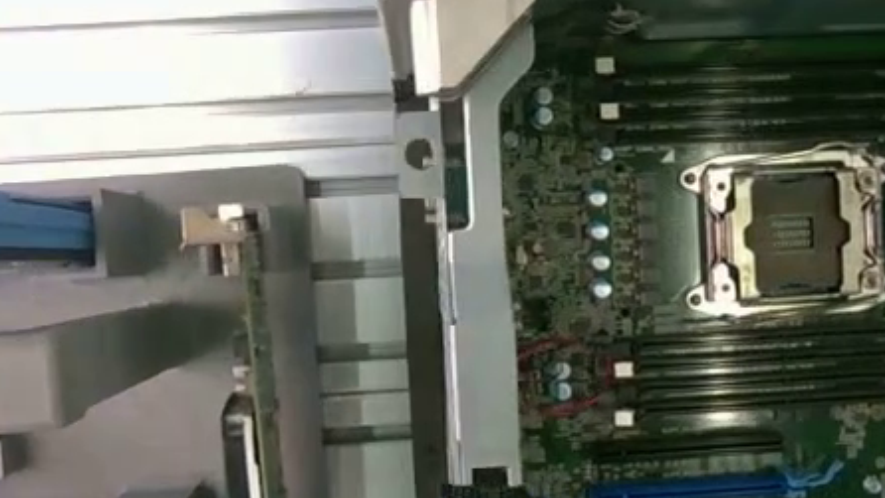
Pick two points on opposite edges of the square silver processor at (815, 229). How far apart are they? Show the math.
Physical size ≈ 8.4 cm
Edge pixels: (703, 233), (879, 227)
Apparent size = √((879 − 703)² + (233 − 227)²) = 176 px
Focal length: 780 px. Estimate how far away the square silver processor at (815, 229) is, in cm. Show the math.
Distance = focal length × physical size / apparent size = 780 × 8.4 / 176 = 37.2 cm
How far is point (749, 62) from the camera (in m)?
0.358
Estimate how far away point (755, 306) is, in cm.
36.0
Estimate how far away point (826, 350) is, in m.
0.363
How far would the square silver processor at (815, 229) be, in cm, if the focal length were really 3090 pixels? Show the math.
Distance = focal length × physical size / apparent size = 3090 × 8.4 / 176 = 147.5 cm
